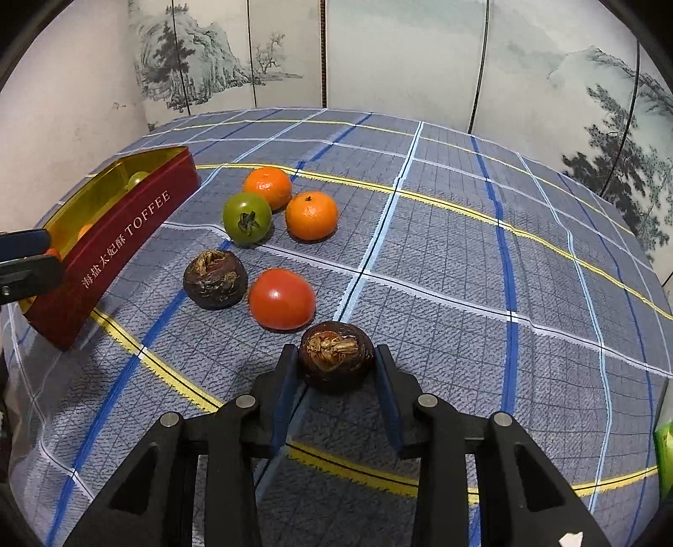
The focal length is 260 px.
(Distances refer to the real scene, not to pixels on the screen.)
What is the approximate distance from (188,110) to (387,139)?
143.7cm

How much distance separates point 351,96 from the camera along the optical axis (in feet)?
2.274

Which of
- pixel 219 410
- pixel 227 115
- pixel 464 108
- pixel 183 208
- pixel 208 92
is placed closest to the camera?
pixel 219 410

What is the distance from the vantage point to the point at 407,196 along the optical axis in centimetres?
22.4

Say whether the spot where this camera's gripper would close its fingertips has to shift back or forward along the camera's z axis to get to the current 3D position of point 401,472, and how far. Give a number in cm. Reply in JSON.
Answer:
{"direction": "back", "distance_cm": 3.8}

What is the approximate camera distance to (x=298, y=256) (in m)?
0.174

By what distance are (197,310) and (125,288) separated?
0.079 meters

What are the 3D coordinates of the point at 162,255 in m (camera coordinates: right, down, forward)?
(-0.136, -0.024, 0.172)

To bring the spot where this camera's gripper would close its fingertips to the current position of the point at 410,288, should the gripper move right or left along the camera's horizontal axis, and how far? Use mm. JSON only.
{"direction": "right", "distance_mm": 47}

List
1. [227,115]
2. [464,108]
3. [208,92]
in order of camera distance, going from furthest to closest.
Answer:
1. [208,92]
2. [464,108]
3. [227,115]

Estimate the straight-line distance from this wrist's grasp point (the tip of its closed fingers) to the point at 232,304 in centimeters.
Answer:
7.0

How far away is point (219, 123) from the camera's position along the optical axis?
451mm

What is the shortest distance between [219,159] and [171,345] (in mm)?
275

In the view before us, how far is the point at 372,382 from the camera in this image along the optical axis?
12.0cm

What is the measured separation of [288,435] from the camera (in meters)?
0.103

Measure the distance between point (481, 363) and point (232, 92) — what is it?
1429 mm

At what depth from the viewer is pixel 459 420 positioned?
0.063 m

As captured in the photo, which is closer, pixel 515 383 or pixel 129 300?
pixel 515 383

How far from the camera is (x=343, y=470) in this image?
9.3cm

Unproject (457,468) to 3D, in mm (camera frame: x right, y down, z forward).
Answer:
(30, 45, 46)

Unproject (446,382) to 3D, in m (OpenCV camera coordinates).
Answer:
(0.058, 0.050, 0.118)

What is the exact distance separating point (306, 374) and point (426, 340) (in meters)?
0.067

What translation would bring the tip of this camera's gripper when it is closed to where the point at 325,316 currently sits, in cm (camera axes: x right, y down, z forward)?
(-0.6, -1.9, 1.6)

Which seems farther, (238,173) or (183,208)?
(238,173)

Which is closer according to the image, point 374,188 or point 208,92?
point 374,188

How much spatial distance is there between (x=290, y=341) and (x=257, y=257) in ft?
0.226

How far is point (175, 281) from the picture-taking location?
0.156 m
